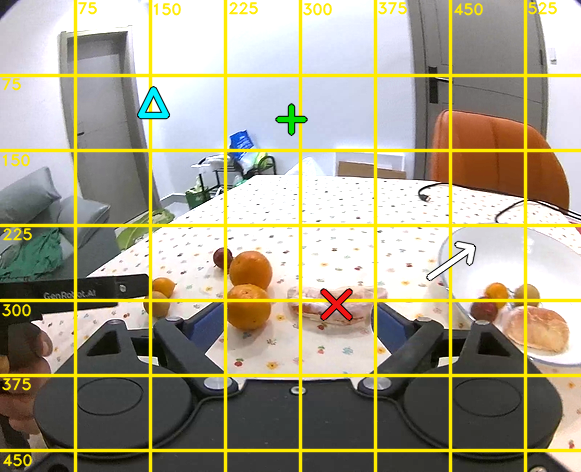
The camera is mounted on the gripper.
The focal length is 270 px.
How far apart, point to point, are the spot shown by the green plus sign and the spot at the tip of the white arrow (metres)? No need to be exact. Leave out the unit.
1.7
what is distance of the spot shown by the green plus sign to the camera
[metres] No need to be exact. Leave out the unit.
1.7
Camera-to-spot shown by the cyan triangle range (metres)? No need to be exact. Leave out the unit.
2.2
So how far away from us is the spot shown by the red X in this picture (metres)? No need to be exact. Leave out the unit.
0.2
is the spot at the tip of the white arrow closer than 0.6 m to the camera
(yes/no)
Yes
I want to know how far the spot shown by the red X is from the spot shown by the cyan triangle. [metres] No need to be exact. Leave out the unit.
2.9
